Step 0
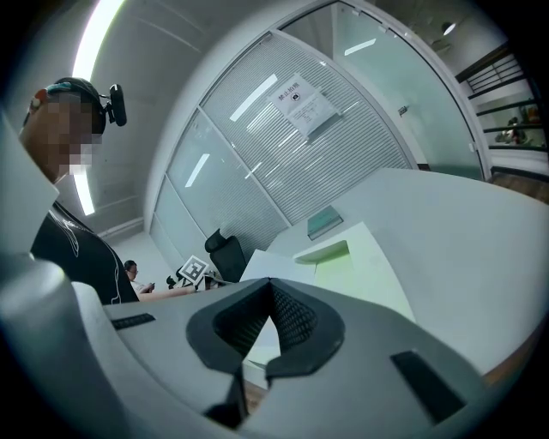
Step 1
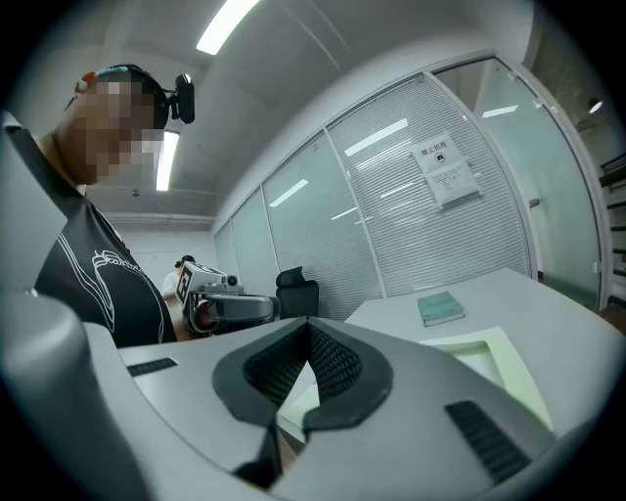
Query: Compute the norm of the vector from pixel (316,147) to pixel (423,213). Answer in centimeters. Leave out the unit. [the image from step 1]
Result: 118.6
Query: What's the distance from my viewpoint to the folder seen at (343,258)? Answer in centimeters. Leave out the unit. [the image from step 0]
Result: 33.3
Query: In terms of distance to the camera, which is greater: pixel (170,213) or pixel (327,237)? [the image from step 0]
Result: pixel (170,213)
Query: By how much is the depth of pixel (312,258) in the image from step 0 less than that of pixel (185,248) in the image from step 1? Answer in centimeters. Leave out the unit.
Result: 249.5
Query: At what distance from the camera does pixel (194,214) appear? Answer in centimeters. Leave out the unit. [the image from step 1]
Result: 328.1
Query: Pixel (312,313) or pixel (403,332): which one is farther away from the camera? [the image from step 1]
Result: pixel (312,313)
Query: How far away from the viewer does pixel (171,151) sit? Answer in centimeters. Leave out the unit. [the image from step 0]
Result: 142.0
